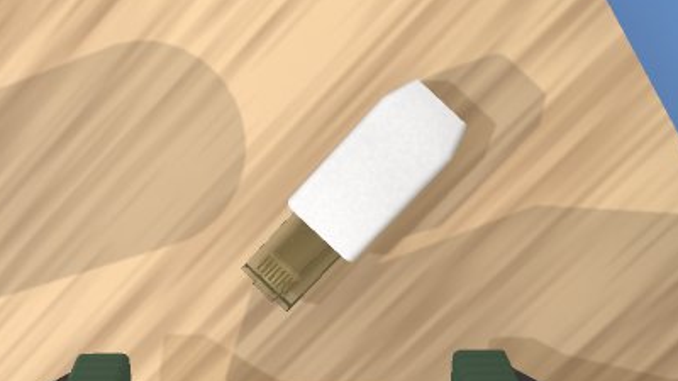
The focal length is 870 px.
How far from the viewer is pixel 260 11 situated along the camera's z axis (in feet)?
0.531

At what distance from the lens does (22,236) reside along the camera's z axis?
169mm

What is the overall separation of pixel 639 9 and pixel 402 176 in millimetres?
46

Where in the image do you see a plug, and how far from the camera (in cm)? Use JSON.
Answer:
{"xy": [358, 192], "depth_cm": 15.0}

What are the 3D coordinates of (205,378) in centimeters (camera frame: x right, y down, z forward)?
(-2.6, 3.7, 16.9)

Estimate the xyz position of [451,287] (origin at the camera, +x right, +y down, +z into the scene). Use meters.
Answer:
(0.021, 0.018, 0.164)

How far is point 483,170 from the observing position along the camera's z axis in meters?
0.162

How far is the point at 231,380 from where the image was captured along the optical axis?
6.66 inches

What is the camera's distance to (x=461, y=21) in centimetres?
16.0

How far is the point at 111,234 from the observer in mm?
168

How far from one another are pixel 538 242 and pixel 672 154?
2.8 centimetres

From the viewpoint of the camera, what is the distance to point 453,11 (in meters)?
0.160

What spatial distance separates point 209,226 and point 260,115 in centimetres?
2.3

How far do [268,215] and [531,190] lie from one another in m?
0.049

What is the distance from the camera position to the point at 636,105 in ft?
0.522
